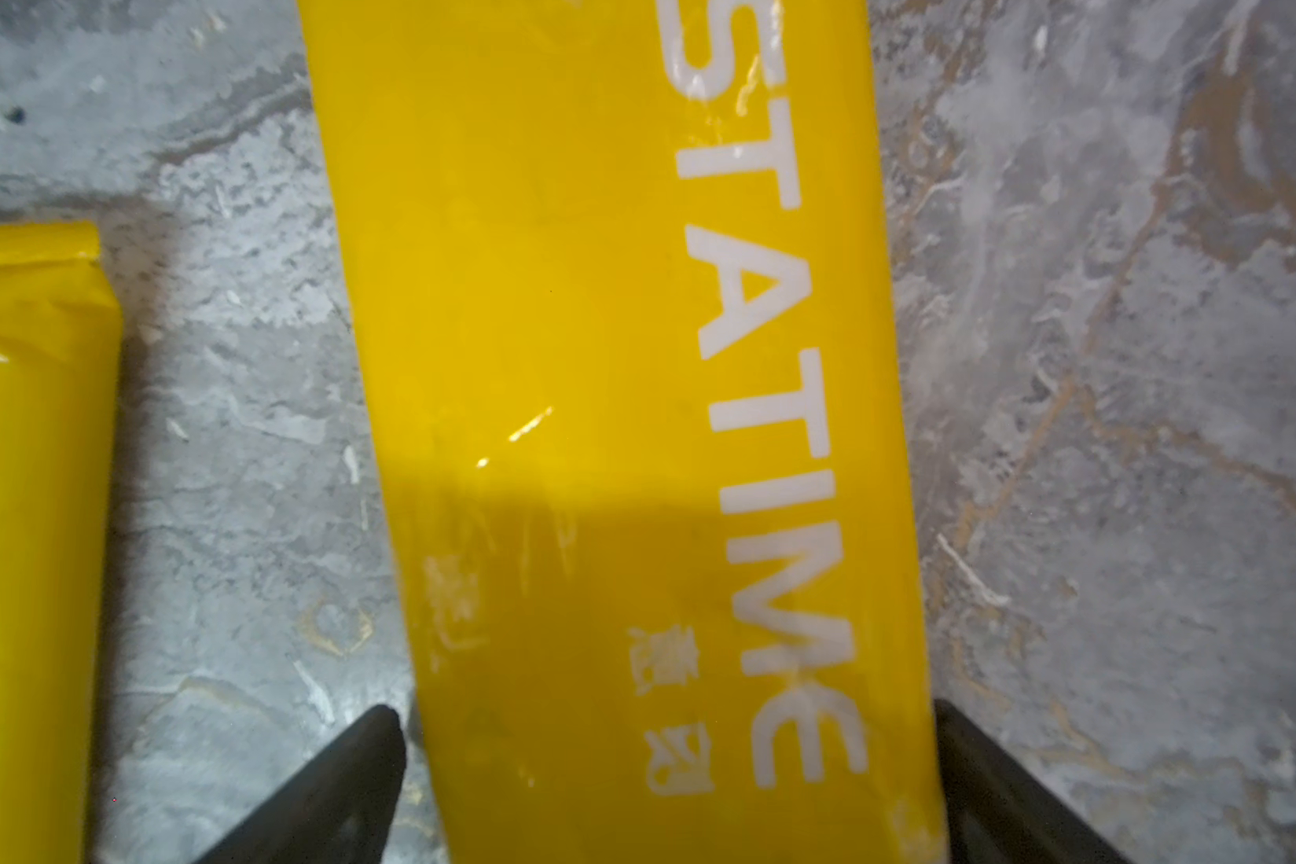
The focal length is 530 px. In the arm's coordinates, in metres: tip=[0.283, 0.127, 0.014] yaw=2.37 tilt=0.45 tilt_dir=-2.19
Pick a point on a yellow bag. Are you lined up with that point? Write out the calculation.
Yellow bag: at (605, 151)
Where the gripper would land: (648, 732)
Error right in the image ≈ -0.004 m
Error up in the image ≈ 0.086 m
Image right, in the arm's axes = (cos(yaw), sin(yaw)) = (cos(2.37), sin(2.37)) = (-0.717, 0.697)
Image up, in the arm's axes = (-sin(yaw), cos(yaw)) = (-0.697, -0.717)
Move = error right × image right + error up × image up = -0.004 × (-0.717, 0.697) + 0.086 × (-0.697, -0.717) = (-0.057, -0.064) m
Goal = tip + move = (0.283, 0.127) + (-0.057, -0.064) = (0.226, 0.063) m
Length of the move = √((-0.057)² + (-0.064)²) = 0.086 m
Lined up (within 0.02 m)? 0.086 ≥ 0.02, so no
